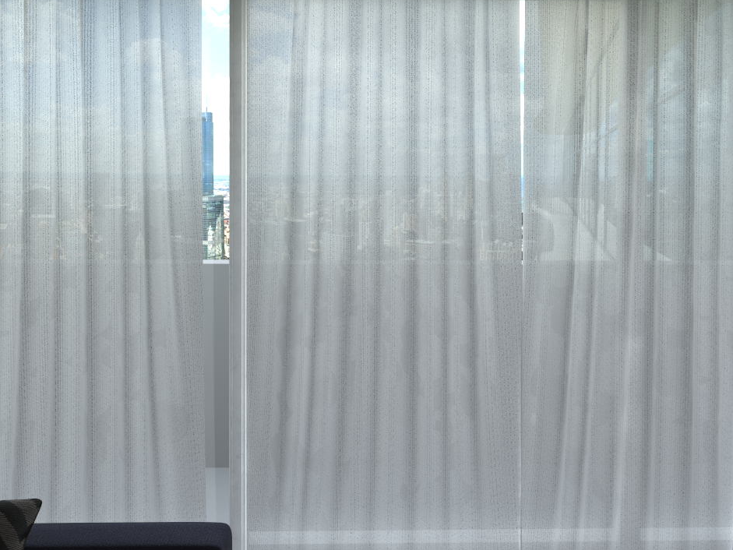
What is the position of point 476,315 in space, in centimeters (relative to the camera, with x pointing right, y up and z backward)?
(44, -16, -278)

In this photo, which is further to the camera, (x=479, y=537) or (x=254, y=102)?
(x=479, y=537)

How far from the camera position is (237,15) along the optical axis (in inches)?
109

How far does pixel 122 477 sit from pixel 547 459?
68.5 inches

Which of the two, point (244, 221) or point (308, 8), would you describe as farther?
point (244, 221)

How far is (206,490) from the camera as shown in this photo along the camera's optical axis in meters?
3.01

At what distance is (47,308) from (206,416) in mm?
792

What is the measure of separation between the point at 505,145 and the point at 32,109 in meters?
1.89

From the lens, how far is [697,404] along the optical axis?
9.58 feet

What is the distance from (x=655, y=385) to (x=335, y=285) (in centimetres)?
138

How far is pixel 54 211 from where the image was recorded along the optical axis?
2.76 metres

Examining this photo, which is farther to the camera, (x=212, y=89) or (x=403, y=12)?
(x=212, y=89)

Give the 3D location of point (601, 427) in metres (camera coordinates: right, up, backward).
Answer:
(0.97, -0.62, -2.89)

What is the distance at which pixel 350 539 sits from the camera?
9.55ft

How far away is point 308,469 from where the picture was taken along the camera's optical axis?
2835 mm

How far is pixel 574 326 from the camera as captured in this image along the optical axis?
2.87 m

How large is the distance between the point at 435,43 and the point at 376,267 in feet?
3.08

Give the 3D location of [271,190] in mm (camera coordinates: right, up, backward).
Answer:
(-383, 341, -2750)

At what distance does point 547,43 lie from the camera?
107 inches

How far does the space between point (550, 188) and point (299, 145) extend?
104cm

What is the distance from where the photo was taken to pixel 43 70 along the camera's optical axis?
271cm
